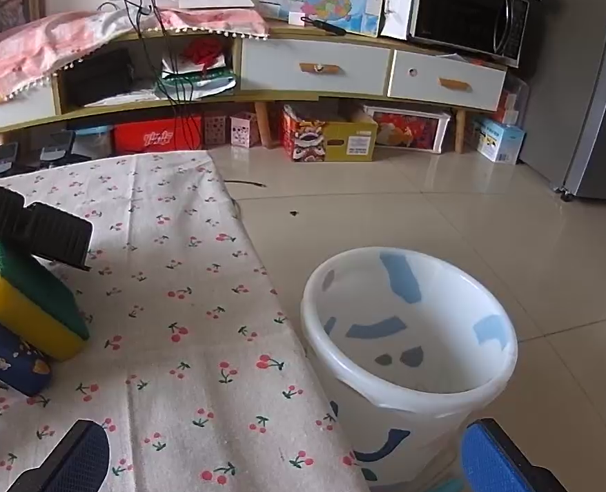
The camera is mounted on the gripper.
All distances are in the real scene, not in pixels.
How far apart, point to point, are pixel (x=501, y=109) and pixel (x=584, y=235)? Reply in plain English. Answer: I get 61.6 cm.
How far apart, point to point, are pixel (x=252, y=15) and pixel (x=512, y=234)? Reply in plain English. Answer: I get 98.1 cm.
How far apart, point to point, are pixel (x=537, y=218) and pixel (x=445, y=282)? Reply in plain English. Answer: I get 103.4 cm.
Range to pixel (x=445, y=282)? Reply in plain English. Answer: Looks like 40.8 cm.
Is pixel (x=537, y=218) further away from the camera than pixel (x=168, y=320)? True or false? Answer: true
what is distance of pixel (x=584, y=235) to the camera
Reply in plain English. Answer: It's about 118.9 cm away.
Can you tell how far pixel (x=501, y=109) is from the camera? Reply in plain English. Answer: The depth is 152.0 cm.
